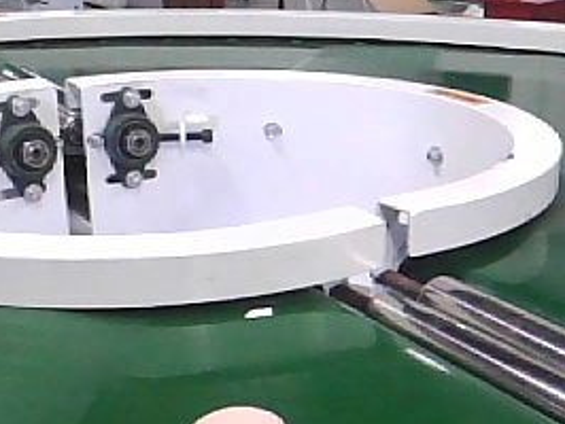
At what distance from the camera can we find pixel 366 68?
146.2cm

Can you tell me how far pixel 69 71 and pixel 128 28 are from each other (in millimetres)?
265

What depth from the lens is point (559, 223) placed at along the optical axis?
803 mm

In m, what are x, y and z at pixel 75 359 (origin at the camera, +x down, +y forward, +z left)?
(0.080, 0.564, 0.111)

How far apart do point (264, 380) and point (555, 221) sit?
35.6 centimetres

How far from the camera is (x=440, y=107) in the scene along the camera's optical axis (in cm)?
104.5

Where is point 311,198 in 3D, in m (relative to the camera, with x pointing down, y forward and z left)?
(-0.015, 1.152, -0.032)

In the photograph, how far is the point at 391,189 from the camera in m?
1.100

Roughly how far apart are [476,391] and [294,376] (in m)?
0.095

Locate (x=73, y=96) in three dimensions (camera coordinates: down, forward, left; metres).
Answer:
(-0.118, 1.103, 0.215)

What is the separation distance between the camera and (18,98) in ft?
3.498

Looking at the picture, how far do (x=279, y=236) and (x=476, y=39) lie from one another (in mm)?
1038

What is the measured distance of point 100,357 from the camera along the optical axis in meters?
0.567

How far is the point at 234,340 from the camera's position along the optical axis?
0.589 meters

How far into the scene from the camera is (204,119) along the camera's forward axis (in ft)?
3.787

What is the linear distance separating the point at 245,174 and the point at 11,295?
0.566 m

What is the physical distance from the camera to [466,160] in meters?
0.994

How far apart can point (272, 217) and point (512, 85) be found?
37.3 centimetres
